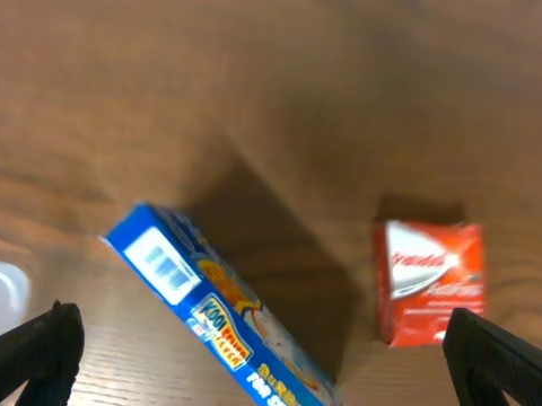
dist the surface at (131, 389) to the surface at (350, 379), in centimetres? It's about 15.9 centimetres.
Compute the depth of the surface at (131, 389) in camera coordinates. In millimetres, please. The depth is 256 millimetres.
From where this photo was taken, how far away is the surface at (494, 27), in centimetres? Somewhere near 33.7 centimetres.
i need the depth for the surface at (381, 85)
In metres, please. Somewhere near 0.315 metres.
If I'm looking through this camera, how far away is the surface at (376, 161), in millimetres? That's 304 millimetres.
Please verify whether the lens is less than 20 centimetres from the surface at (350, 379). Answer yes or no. no
